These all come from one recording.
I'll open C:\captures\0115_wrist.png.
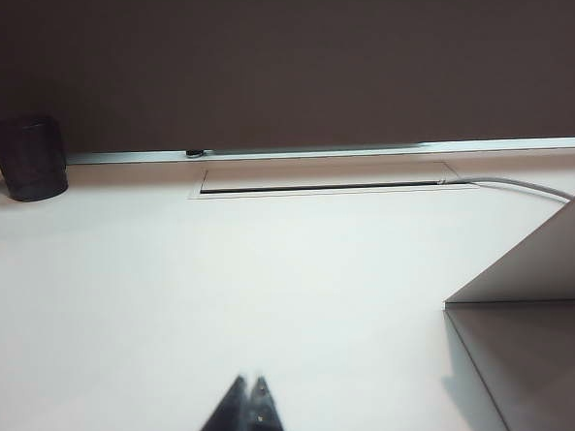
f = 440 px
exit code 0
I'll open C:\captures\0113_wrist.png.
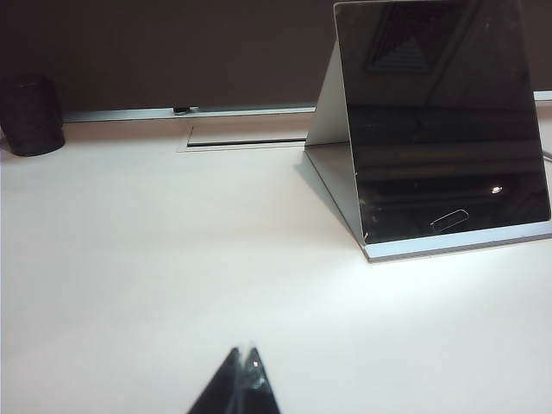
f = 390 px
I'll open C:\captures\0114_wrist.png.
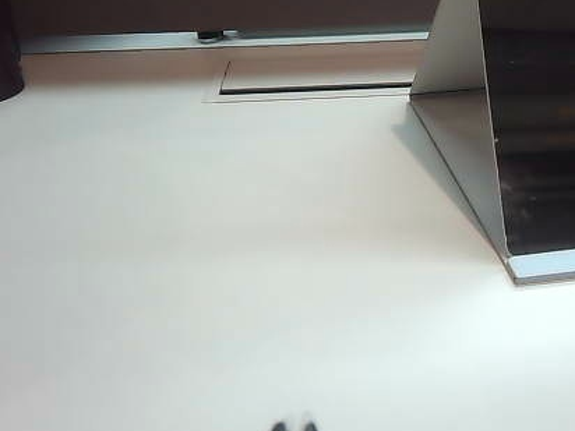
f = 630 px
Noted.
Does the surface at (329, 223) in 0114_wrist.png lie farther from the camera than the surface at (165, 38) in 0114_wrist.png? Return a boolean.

false

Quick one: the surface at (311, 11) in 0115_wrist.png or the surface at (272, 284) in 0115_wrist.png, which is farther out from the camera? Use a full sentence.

Comparing how far the surface at (272, 284) in 0115_wrist.png and the surface at (311, 11) in 0115_wrist.png are from the camera, the farther is the surface at (311, 11) in 0115_wrist.png.

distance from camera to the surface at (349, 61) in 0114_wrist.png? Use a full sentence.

Looking through the camera, the surface at (349, 61) in 0114_wrist.png is about 626 mm away.

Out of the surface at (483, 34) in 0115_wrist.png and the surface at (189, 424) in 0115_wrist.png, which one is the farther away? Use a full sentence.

Comparing the surface at (483, 34) in 0115_wrist.png with the surface at (189, 424) in 0115_wrist.png, the object at greater depth is the surface at (483, 34) in 0115_wrist.png.

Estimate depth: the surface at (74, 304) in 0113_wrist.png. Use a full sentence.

The distance between the lens and the surface at (74, 304) in 0113_wrist.png is 300 mm.

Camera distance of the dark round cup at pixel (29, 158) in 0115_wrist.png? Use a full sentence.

Looking through the camera, the dark round cup at pixel (29, 158) in 0115_wrist.png is about 554 mm away.

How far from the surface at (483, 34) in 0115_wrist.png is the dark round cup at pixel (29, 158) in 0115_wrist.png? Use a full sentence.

As the crow flies, the dark round cup at pixel (29, 158) in 0115_wrist.png to the surface at (483, 34) in 0115_wrist.png is 631 mm.

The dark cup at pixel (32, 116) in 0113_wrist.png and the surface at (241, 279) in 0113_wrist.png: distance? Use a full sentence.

The distance of the dark cup at pixel (32, 116) in 0113_wrist.png from the surface at (241, 279) in 0113_wrist.png is about 411 mm.

